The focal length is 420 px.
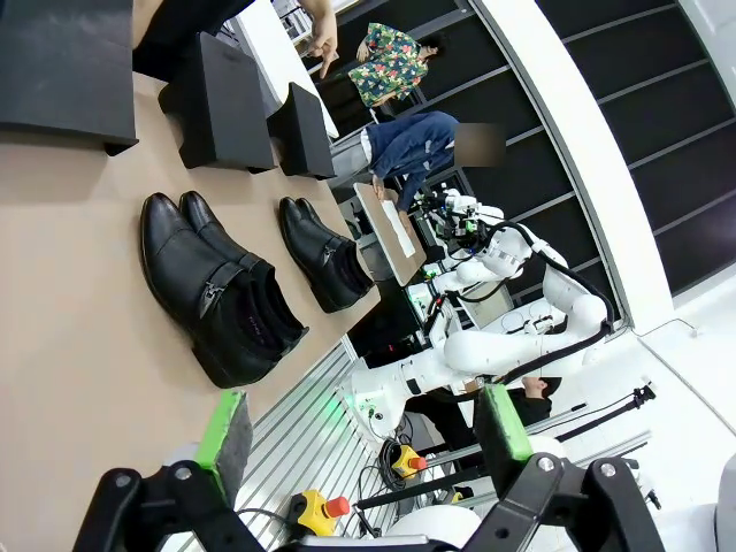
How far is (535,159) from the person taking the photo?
4.27 meters

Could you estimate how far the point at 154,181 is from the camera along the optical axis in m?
0.54

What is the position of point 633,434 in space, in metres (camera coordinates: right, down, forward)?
(2.090, 1.193, 2.668)

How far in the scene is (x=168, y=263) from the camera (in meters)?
0.46

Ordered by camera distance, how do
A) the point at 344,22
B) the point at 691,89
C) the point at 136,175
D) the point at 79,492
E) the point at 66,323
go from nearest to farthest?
the point at 79,492, the point at 66,323, the point at 136,175, the point at 691,89, the point at 344,22

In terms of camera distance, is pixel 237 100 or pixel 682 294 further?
pixel 682 294

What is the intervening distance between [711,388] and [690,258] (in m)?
1.96

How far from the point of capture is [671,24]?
3.11 m

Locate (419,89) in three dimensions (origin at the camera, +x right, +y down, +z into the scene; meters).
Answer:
(0.589, -2.208, 4.395)

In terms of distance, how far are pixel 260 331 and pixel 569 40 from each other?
465.6cm

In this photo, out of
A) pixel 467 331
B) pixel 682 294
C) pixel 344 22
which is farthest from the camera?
pixel 344 22

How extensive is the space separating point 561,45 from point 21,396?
486.9 centimetres

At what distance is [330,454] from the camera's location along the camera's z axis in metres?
0.90

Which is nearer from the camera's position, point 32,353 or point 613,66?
point 32,353

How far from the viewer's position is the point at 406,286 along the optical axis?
7.144 ft

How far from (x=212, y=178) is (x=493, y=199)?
13.998 feet

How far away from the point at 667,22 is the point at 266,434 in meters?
5.34

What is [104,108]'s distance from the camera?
385mm

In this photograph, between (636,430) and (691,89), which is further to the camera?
(691,89)

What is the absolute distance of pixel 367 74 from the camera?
9.315ft

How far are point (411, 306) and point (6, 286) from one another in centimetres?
188.1

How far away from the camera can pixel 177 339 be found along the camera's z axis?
1.542 feet

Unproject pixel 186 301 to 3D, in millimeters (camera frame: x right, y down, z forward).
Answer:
(-211, 23, 456)
